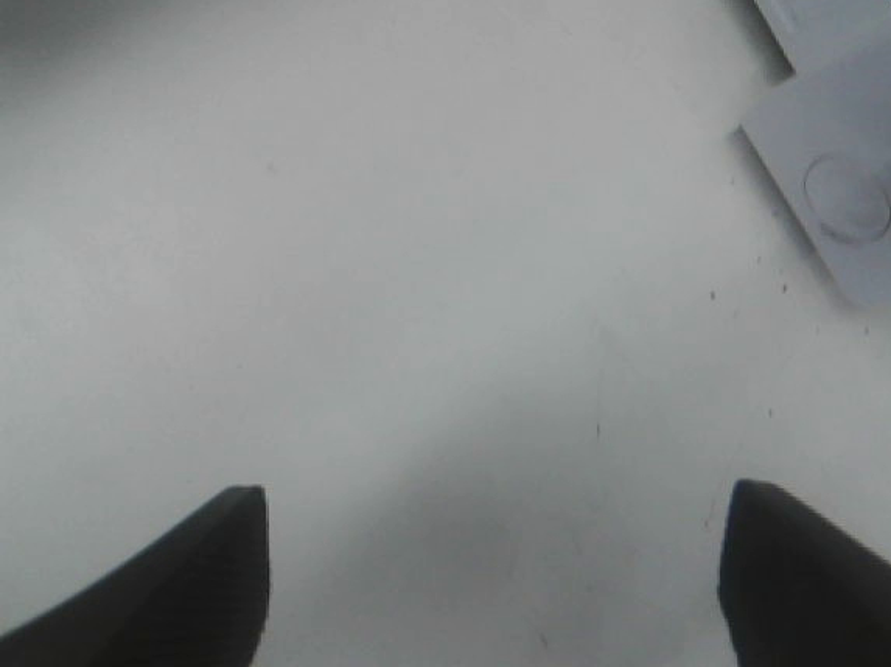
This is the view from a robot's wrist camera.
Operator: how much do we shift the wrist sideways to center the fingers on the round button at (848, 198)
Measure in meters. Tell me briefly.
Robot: Approximately 0.133 metres to the right.
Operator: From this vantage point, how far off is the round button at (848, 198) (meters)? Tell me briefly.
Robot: The depth is 0.288 metres.
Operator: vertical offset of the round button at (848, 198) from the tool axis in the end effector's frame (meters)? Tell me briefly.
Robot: About 0.017 metres up.
